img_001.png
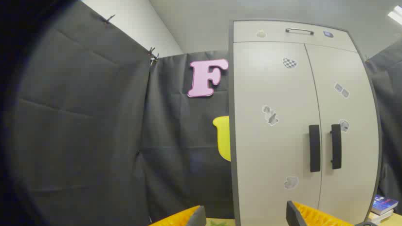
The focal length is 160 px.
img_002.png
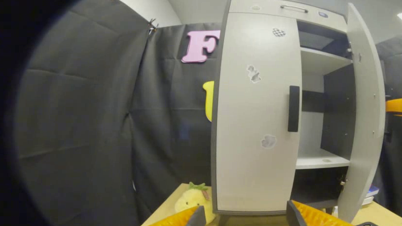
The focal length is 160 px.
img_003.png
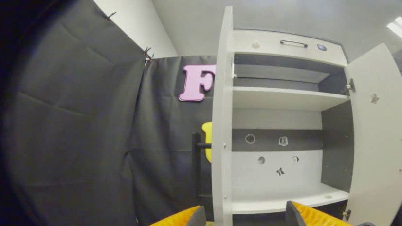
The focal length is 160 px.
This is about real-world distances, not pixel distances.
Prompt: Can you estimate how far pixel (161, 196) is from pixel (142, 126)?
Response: 49.0 centimeters

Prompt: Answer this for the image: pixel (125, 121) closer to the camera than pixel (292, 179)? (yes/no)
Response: no

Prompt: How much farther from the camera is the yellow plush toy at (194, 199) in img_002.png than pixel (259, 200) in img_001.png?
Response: 20.8 centimeters

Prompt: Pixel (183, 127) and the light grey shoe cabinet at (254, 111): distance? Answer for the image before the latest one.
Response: 67.2 centimeters

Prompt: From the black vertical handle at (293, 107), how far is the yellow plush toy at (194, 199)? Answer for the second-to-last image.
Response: 58.4 centimeters

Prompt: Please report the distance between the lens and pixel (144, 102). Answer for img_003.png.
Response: 95.2 centimeters

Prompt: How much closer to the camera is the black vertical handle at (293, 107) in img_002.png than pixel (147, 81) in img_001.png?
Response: 84.0 centimeters

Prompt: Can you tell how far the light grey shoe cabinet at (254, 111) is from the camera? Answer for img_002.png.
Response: 46.2 centimeters

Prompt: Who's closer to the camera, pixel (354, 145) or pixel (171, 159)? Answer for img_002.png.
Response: pixel (354, 145)

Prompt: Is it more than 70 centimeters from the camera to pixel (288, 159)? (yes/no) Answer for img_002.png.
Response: no

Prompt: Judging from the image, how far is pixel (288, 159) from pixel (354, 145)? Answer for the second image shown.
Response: 27.7 centimeters

